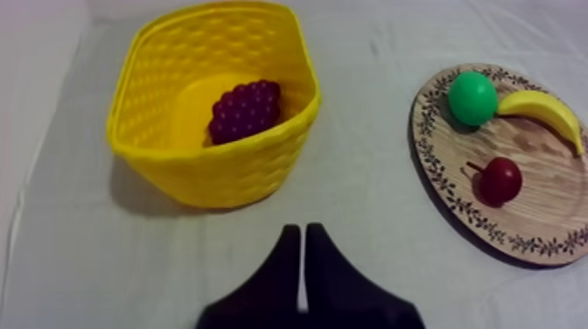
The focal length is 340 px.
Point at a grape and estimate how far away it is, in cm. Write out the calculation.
Location: (244, 110)
Edge pixels: (211, 119), (280, 101)
Span in pixels = sqrt((280 - 211)^2 + (119 - 101)^2) = 71 px
Actual span: about 8.0 cm
Distance from the camera = focal length * actual span / span in pixels = 340 * 8.0 / 71 = 38.3 cm
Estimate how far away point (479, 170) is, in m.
0.36
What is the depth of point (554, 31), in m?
0.56
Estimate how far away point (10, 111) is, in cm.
34.4
